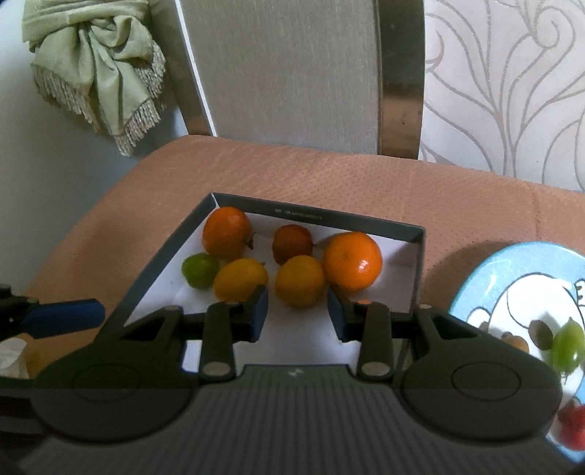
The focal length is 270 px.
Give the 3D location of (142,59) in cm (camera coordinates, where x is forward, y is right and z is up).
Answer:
(32.6, -24.8, 26.7)

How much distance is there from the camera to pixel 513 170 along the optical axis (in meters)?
0.332

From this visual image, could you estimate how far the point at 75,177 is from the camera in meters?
0.410

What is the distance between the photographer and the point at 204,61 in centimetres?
35.0

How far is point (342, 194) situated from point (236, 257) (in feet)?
0.394

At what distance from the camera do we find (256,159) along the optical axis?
33.7cm

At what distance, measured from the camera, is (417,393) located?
0.045 m

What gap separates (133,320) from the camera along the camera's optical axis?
163mm

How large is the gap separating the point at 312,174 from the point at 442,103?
0.750 ft

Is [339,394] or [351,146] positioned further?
[351,146]

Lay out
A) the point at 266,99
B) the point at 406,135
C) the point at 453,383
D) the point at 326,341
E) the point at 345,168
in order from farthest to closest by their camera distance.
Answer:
the point at 266,99 → the point at 406,135 → the point at 345,168 → the point at 326,341 → the point at 453,383

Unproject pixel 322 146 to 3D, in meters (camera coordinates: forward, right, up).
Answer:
(0.391, 0.038, 0.117)

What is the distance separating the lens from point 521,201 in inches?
8.60

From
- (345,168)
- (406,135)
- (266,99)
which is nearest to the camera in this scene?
(345,168)

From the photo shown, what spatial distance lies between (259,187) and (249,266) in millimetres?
131

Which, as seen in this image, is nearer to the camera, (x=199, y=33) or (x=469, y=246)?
(x=469, y=246)

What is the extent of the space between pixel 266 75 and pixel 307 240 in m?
0.271

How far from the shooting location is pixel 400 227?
16.7 centimetres

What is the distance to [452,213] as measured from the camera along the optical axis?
22.2cm

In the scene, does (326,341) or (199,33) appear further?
(199,33)

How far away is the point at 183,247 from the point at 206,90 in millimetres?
306

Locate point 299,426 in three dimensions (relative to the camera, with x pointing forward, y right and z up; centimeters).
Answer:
(3.9, 0.1, -3.6)

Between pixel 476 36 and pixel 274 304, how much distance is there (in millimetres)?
394
